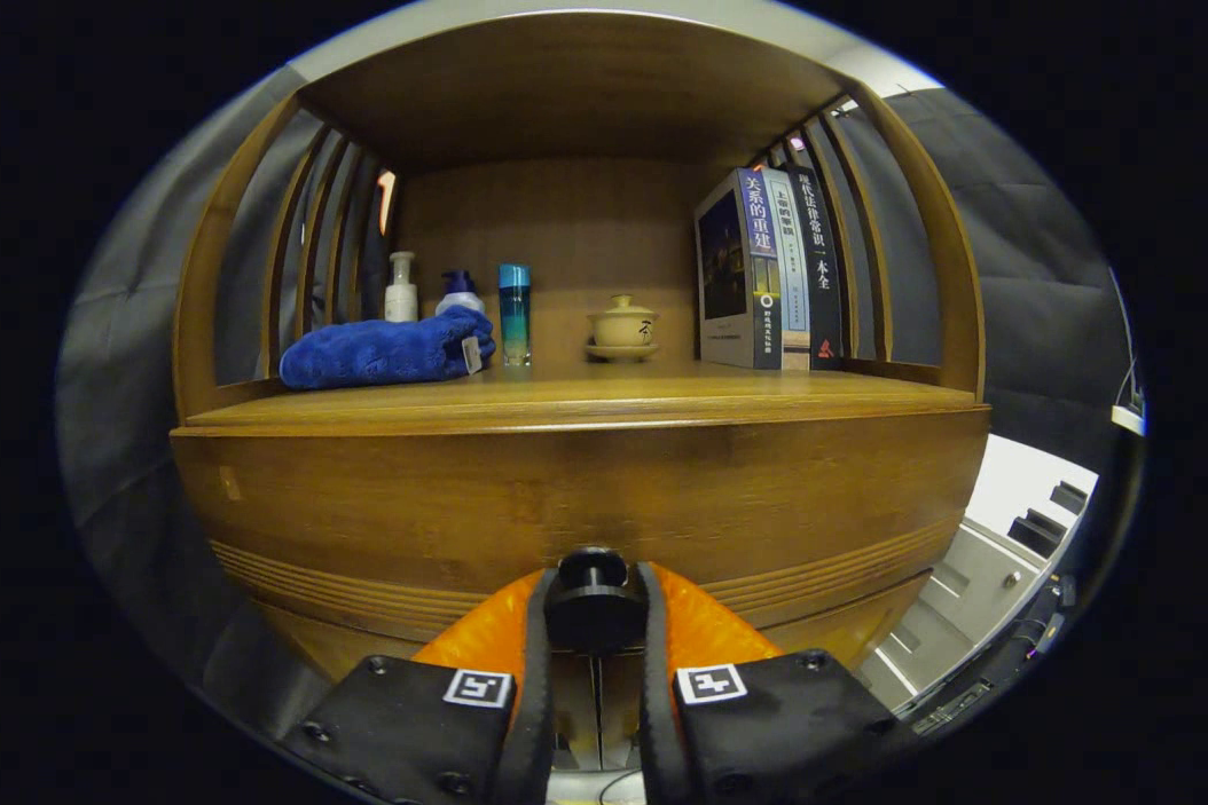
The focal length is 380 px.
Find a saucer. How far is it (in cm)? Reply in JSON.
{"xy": [620, 353], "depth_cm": 42.0}
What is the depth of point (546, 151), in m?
0.407
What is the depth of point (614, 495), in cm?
16.0
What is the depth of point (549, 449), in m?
0.155
